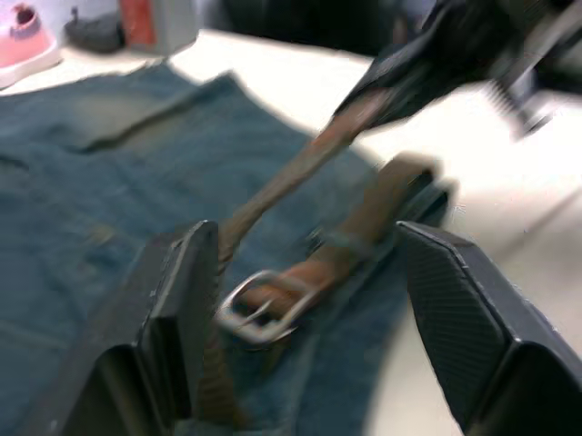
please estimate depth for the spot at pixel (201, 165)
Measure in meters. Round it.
Its depth is about 0.34 meters.
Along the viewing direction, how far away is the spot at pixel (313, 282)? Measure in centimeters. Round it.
The spot at pixel (313, 282) sits about 22 centimeters away.
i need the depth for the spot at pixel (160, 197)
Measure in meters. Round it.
It's about 0.30 meters away.
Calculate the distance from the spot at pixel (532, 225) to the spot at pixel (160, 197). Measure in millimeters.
Roughly 310 millimeters in a straight line.
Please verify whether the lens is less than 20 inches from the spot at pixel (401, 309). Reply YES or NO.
YES
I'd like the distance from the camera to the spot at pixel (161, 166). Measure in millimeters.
It's 332 millimeters away.
